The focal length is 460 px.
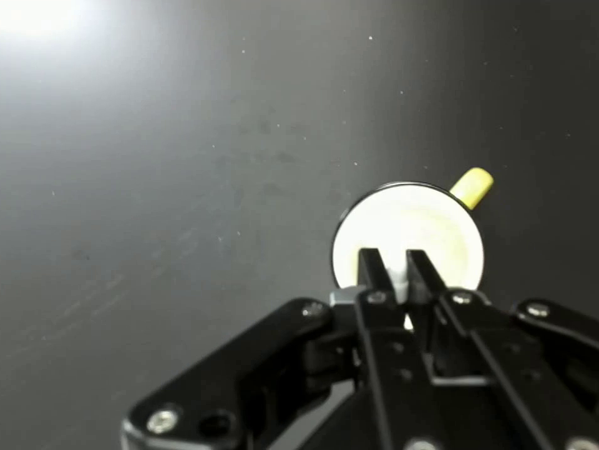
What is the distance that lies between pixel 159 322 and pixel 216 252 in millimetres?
84

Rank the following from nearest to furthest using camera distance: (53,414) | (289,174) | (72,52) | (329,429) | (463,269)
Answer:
(329,429), (463,269), (289,174), (53,414), (72,52)

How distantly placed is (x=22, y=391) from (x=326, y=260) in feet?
1.075

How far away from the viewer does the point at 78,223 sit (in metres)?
0.462

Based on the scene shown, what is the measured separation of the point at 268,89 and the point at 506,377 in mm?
376

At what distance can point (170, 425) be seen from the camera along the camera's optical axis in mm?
83

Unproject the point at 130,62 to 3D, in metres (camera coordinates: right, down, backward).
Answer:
(-0.171, -0.165, -0.472)

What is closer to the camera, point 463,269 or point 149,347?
point 463,269

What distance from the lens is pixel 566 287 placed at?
0.334 m

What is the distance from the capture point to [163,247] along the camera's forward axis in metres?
0.432

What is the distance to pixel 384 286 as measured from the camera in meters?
0.137

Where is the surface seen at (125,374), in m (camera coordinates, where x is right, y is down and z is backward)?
(-0.160, 0.137, -0.425)

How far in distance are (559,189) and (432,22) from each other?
175 millimetres

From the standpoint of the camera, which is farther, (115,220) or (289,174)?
(115,220)

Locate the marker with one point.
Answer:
[400, 286]

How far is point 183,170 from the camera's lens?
1.434ft

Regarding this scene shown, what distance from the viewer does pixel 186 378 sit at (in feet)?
0.313

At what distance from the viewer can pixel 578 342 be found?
107 millimetres
